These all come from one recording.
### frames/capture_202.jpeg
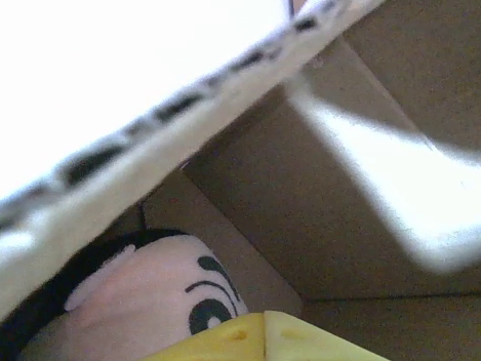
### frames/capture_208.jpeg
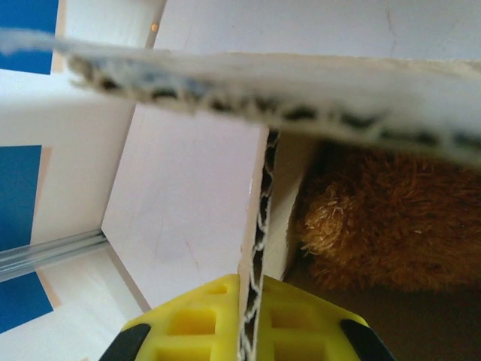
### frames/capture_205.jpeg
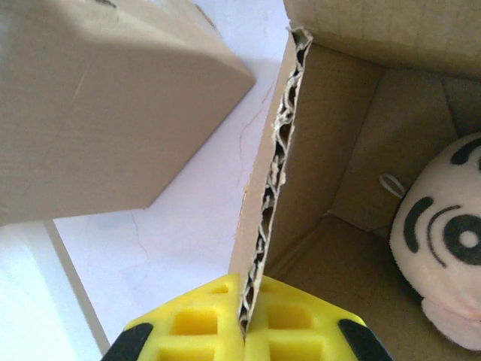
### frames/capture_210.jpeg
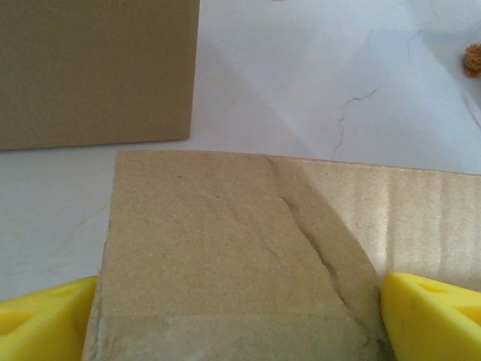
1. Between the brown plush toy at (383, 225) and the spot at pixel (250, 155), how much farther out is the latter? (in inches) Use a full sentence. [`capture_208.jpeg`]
Taking the brown plush toy at (383, 225) as the reference, the spot at pixel (250, 155) is farther away by 8.8 inches.
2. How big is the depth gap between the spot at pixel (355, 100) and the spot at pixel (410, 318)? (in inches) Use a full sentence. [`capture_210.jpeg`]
The distance from the camera to the spot at pixel (355, 100) exceeds that to the spot at pixel (410, 318) by 10.1 inches.
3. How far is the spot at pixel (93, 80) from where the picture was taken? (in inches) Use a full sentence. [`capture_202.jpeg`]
From where the picture was taken, the spot at pixel (93, 80) is about 10.3 inches away.
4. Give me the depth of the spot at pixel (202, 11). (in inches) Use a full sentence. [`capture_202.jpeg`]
Looking through the camera, the spot at pixel (202, 11) is about 13.2 inches away.
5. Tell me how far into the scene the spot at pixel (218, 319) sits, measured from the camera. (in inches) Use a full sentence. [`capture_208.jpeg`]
From the lens, the spot at pixel (218, 319) is about 2.7 inches away.
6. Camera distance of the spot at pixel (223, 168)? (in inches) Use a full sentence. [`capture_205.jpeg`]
The camera is separated from the spot at pixel (223, 168) by 13.3 inches.
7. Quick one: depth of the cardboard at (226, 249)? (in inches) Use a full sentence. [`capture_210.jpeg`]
The range from the camera to the cardboard at (226, 249) is 3.1 inches.
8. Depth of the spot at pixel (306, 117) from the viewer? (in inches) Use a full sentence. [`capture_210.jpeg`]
Looking through the camera, the spot at pixel (306, 117) is about 12.2 inches away.
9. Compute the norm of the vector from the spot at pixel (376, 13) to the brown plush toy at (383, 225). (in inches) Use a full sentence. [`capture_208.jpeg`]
The real-world distance between the spot at pixel (376, 13) and the brown plush toy at (383, 225) is approximately 8.3 inches.
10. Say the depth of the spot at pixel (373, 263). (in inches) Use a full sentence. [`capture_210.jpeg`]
The spot at pixel (373, 263) lies at roughly 3.4 inches from the camera.
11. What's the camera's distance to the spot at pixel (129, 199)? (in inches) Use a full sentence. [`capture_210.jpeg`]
The spot at pixel (129, 199) lies at roughly 3.1 inches from the camera.
